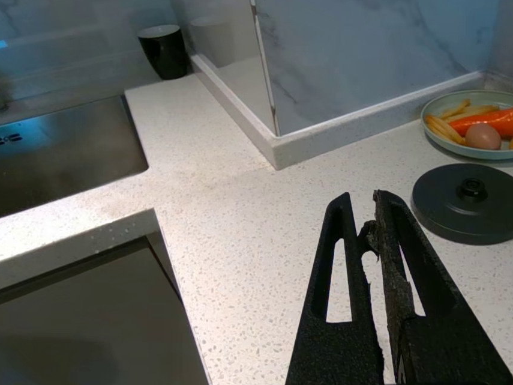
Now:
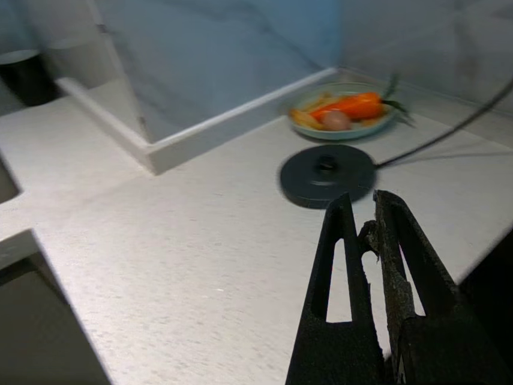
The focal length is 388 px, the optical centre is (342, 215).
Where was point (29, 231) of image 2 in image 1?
[151, 211]
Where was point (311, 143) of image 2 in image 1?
[450, 159]
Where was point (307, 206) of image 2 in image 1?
[441, 235]
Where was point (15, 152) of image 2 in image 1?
[147, 125]
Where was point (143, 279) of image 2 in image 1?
[258, 291]
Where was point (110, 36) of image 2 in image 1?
[260, 18]
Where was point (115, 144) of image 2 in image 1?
[238, 129]
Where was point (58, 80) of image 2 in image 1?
[193, 56]
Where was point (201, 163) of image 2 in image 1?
[325, 163]
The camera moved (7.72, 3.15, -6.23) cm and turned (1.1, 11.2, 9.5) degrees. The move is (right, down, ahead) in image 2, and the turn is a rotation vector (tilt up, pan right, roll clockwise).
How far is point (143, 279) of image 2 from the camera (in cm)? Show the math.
Same point in image 1: (258, 291)
Lens distortion: small
Without the rotation = (258, 291) rotated by (-1.1, -11.2, -9.5) degrees = (190, 324)
Parallax in x = 190 - 143 = 47 px
Pixels from centre = 190 - 342 = -152 px
Depth = (focal length × move right - pixels from centre × move ahead) / parallax = (388 × 7.72 - (-152) × (-6.23)) / 47 = (2995.36 - 946.96) / 47 = 2048.4 / 47 = 43.6 cm
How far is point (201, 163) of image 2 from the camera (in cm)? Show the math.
Same point in image 1: (325, 163)
Lens distortion: small
Without the rotation = (325, 163) rotated by (-1.1, -11.2, -9.5) degrees = (240, 179)
Parallax in x = 240 - 201 = 39 px
Pixels from centre = 240 - 342 = -102 px
Depth = (focal length × move right - pixels from centre × move ahead) / parallax = (388 × 7.72 - (-102) × (-6.23)) / 39 = (2995.36 - 635.46) / 39 = 2359.9 / 39 = 60.5 cm
